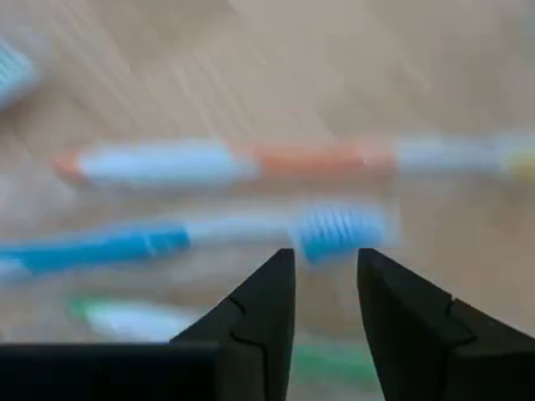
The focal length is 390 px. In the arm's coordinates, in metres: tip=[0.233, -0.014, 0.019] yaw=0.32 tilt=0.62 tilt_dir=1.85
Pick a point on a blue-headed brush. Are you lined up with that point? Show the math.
Blue-headed brush: pixel (334, 231)
Spot straight below the gripper: (314, 271)
Error right in the picture ≈ 0.007 m
Error up in the picture ≈ 0.015 m
Picture right, in the arm's axes = (cos(yaw), sin(yaw)) = (cos(0.32), sin(0.32)) = (0.949, 0.315)
Picture up, in the arm's axes = (-sin(yaw), cos(yaw)) = (-0.315, 0.949)
Move = error right × picture right + error up × picture up = 0.007 × (0.949, 0.315) + 0.015 × (-0.315, 0.949) = (0.002, 0.016) m
New position = tip + move = (0.233, -0.014) + (0.002, 0.016) = (0.235, 0.002) m
Length of the move = √(0.002² + 0.016²) = 0.016 m
Lined up (within 0.02 m)? 0.016 < 0.02, so yes
